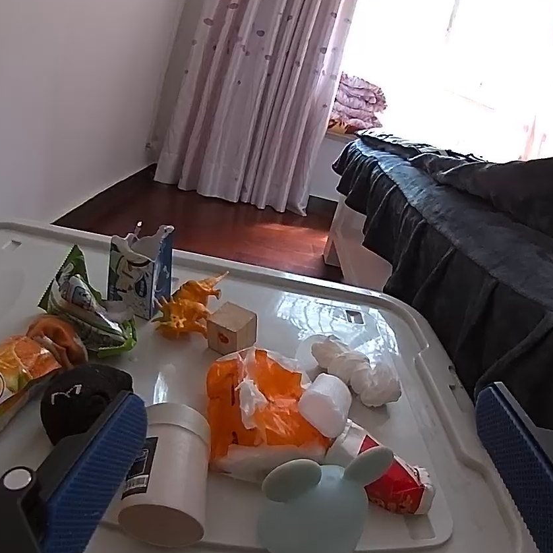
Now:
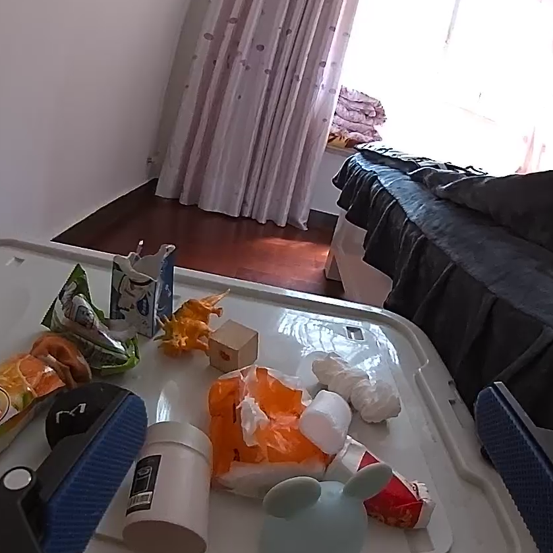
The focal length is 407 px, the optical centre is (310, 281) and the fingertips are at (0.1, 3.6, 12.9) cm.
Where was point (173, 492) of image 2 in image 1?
[169, 475]
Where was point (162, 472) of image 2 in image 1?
[159, 455]
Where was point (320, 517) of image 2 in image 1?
[319, 501]
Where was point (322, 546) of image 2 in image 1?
[321, 532]
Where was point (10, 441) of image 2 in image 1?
[5, 425]
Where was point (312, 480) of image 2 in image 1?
[312, 463]
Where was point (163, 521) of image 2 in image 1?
[160, 504]
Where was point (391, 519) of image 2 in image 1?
[392, 504]
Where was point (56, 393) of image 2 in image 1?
[52, 375]
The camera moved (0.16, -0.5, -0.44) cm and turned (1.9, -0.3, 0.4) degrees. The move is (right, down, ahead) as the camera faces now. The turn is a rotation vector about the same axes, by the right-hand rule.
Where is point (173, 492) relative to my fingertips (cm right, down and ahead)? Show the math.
Same point in image 1: (169, 475)
Lens distortion: too large to triangulate
Depth by eye: about 18.2 cm
Right of the camera: about -7.1 cm
Down from the camera: about 10.9 cm
From the fingertips = (right, down, depth) - fingertips = (-7.1, 10.9, 18.2) - (0.1, 3.6, 12.9) = (-7.2, 7.3, 5.3) cm
Between the fingers? no
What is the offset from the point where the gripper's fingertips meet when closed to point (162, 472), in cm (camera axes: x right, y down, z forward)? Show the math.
Same point in image 1: (159, 455)
Lens distortion: too large to triangulate
Depth by eye: about 19.2 cm
Right of the camera: about -8.0 cm
Down from the camera: about 10.3 cm
From the fingertips = (right, down, depth) - fingertips = (-8.0, 10.3, 19.2) - (0.1, 3.6, 12.9) = (-8.1, 6.7, 6.3) cm
Between the fingers? no
